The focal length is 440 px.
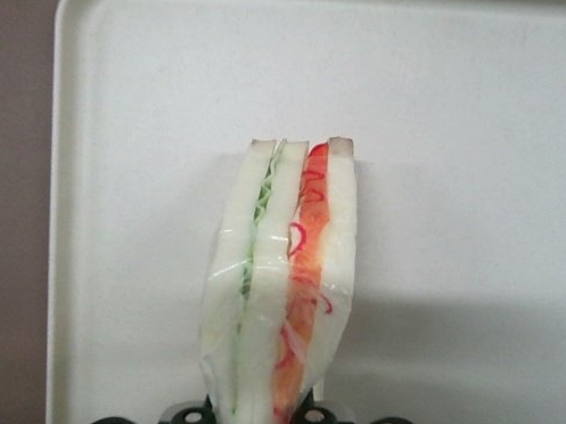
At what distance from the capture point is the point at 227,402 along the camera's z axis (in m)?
0.116

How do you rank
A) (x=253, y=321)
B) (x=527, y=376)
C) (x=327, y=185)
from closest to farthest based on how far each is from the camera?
(x=253, y=321), (x=327, y=185), (x=527, y=376)

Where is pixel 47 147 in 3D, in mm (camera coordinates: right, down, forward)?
(-122, -33, 236)

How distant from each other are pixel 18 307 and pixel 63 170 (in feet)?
0.254

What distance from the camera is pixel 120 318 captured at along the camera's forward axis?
232 mm

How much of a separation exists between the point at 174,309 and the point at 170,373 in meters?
0.034

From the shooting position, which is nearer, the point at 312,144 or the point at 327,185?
the point at 327,185

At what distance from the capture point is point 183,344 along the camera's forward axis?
0.230 metres

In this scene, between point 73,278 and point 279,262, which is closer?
point 279,262

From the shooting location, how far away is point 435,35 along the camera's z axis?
0.228 metres

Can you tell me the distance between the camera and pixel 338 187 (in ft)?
0.504

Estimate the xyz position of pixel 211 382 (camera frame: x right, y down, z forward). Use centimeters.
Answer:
(-2.0, 4.8, 12.2)

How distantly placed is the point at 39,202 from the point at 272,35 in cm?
14.9

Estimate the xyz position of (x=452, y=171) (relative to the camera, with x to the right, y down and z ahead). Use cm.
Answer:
(8.8, -2.1, 22.6)

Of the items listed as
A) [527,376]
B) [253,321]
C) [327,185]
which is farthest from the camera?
[527,376]

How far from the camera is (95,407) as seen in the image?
232 mm

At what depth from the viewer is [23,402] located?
23.6cm

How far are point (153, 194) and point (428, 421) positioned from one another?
188mm

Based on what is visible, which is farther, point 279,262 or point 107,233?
point 107,233

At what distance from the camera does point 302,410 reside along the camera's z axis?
0.118 m

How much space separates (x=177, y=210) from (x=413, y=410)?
6.43 inches

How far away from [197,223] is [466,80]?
0.513 ft

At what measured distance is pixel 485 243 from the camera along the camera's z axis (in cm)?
22.5
